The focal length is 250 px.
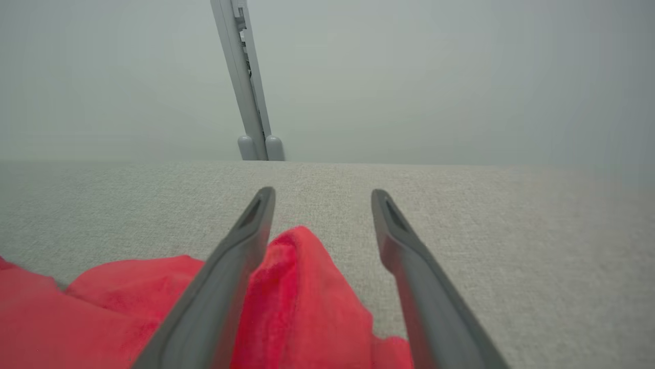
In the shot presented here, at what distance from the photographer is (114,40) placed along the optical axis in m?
0.50

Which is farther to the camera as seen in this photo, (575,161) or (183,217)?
(575,161)

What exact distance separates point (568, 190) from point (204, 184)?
379 mm

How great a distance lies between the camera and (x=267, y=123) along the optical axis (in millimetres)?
586

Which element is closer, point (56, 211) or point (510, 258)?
point (510, 258)

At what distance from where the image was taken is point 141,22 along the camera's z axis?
1.544ft

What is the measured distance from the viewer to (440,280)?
0.221 ft

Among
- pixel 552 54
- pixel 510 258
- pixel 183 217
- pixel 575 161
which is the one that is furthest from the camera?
pixel 575 161

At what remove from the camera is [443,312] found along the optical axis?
6.0 cm

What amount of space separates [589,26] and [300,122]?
0.55 m

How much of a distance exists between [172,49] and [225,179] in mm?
399

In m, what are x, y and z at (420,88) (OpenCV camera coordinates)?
(0.188, -0.182, 0.487)

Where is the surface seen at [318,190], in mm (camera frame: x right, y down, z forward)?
(-7, 9, 253)

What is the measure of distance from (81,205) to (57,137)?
2.315 ft

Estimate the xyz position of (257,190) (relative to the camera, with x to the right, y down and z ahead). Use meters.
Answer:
(-0.070, 0.010, 0.255)

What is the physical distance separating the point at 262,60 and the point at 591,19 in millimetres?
575

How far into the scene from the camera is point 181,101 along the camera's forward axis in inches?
22.45

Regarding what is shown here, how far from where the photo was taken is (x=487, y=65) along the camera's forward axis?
44.4 centimetres

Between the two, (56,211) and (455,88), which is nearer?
(56,211)

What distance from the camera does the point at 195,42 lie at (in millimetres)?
485

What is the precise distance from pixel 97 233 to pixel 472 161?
0.65 meters

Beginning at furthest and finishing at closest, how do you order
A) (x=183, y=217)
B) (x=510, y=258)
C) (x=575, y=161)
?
1. (x=575, y=161)
2. (x=183, y=217)
3. (x=510, y=258)

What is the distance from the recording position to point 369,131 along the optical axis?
56.1cm
